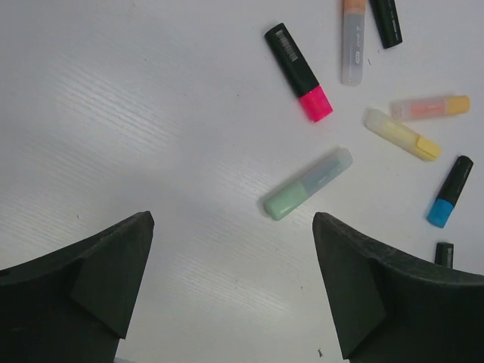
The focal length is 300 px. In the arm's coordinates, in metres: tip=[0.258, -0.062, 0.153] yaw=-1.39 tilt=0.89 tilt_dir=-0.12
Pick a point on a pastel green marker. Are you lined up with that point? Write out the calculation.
Pastel green marker: pixel (298, 192)
Going straight down, the gripper lands at: (186, 195)
Error right in the picture ≈ 0.122 m
Error up in the picture ≈ -0.001 m
Picture right, in the arm's axes = (cos(yaw), sin(yaw)) = (cos(-1.39), sin(-1.39)) = (0.180, -0.984)
Picture up, in the arm's axes = (-sin(yaw), cos(yaw)) = (0.984, 0.180)
Move = error right × picture right + error up × picture up = 0.122 × (0.180, -0.984) + (-0.001) × (0.984, 0.180) = (0.021, -0.120) m
Goal = tip + move = (0.258, -0.062) + (0.021, -0.120) = (0.279, -0.182) m
Length of the move = √(0.021² + (-0.120)²) = 0.122 m
Lined up (within 0.02 m)? 0.122 ≥ 0.02, so no
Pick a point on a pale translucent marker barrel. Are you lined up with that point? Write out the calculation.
Pale translucent marker barrel: pixel (353, 15)
Going straight down, the gripper lands at: (186, 195)
Error right in the picture ≈ 0.178 m
Error up in the picture ≈ 0.189 m
Picture right, in the arm's axes = (cos(yaw), sin(yaw)) = (cos(-1.39), sin(-1.39)) = (0.180, -0.984)
Picture up, in the arm's axes = (-sin(yaw), cos(yaw)) = (0.984, 0.180)
Move = error right × picture right + error up × picture up = 0.178 × (0.180, -0.984) + 0.189 × (0.984, 0.180) = (0.218, -0.141) m
Goal = tip + move = (0.258, -0.062) + (0.218, -0.141) = (0.476, -0.203) m
Length of the move = √(0.218² + (-0.141)²) = 0.260 m
Lined up (within 0.02 m)? 0.260 ≥ 0.02, so no
